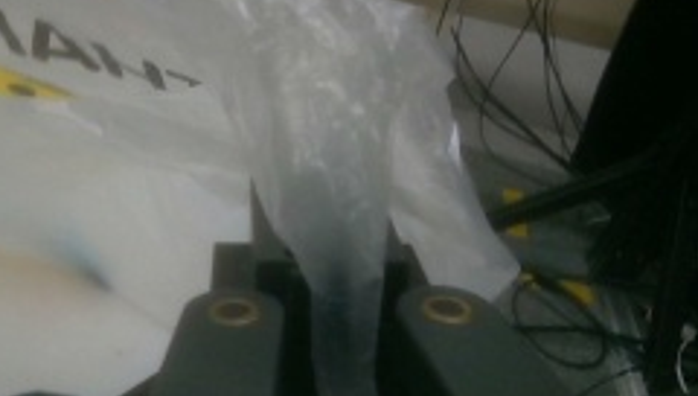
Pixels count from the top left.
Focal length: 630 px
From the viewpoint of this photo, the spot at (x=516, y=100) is 196.3 cm away.
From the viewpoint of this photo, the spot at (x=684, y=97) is 130.3 cm away.
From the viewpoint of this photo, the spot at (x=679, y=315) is 127.2 cm away.
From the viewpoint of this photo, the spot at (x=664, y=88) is 131.8 cm away.
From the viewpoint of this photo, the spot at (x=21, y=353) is 26.2 cm away.
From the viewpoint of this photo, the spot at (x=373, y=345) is 8.0 cm away.
